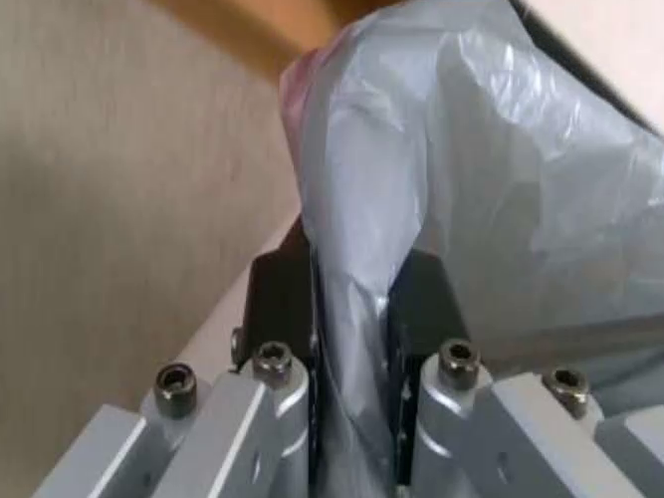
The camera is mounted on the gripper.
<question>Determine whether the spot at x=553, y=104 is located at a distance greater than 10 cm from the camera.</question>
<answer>Yes</answer>
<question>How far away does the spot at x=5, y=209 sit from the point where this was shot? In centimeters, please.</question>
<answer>32.9</answer>
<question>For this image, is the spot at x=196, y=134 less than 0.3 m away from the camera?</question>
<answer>No</answer>
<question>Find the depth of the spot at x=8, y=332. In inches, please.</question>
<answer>12.2</answer>
